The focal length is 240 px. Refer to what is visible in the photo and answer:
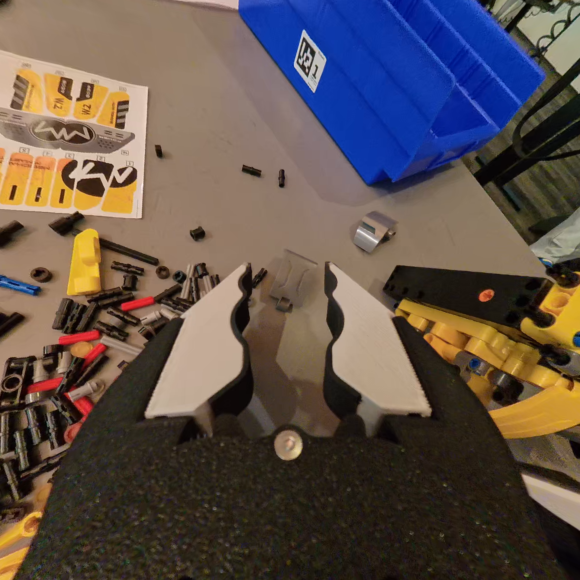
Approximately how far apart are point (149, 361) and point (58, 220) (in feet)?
0.41

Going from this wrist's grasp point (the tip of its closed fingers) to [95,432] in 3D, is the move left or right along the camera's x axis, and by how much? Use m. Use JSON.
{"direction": "left", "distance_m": 0.046}

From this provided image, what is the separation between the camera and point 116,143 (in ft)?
0.57

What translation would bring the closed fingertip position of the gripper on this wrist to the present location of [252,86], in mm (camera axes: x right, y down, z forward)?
(-38, -194, 96)

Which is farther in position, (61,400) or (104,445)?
(61,400)

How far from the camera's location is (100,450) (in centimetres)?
5.4

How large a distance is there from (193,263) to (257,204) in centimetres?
7.4

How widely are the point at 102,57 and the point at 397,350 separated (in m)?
0.30

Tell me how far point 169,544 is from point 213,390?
3.1 cm

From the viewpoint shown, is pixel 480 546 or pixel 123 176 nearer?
pixel 480 546

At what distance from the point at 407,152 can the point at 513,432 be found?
0.20 metres

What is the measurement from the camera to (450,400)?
2.56 inches

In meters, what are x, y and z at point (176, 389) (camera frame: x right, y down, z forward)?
(-0.031, 0.027, 0.067)

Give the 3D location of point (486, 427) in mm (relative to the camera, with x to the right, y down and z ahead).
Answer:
(48, 33, 59)

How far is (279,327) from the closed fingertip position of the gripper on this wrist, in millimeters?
43

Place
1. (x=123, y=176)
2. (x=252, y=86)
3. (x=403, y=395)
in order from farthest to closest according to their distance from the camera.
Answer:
(x=252, y=86)
(x=123, y=176)
(x=403, y=395)

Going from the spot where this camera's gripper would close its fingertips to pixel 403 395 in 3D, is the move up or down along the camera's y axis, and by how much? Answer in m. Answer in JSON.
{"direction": "down", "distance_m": 0.043}

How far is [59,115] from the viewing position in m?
0.17

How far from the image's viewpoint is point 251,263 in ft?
0.58

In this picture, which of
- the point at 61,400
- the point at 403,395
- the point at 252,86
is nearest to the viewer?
the point at 403,395

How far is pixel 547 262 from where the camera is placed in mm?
1232

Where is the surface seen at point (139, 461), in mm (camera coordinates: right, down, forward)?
(-33, 37, 53)

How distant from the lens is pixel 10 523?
0.10m

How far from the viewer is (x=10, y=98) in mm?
159

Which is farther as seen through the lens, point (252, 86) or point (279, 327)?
point (252, 86)

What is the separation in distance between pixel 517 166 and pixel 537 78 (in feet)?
7.61

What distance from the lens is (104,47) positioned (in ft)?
0.66
